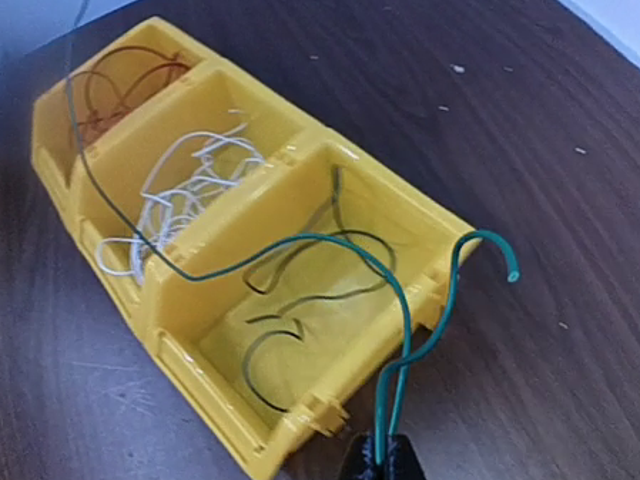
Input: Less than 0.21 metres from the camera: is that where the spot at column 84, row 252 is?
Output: no
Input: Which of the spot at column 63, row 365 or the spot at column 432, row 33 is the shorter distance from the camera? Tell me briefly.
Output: the spot at column 63, row 365
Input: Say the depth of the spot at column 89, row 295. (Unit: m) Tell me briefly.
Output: Around 0.360 metres.
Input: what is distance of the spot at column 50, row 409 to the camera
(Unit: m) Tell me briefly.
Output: Roughly 0.316 metres from the viewpoint.
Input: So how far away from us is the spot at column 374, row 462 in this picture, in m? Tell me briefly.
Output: I'd say 0.087 metres.
